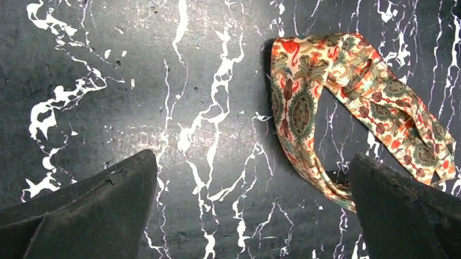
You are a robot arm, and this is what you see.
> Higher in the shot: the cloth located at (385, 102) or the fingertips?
The cloth located at (385, 102).
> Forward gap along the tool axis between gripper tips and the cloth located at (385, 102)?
Roughly 16.6 centimeters.
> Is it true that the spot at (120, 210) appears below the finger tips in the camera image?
Yes.
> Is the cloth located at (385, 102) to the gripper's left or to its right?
Right.
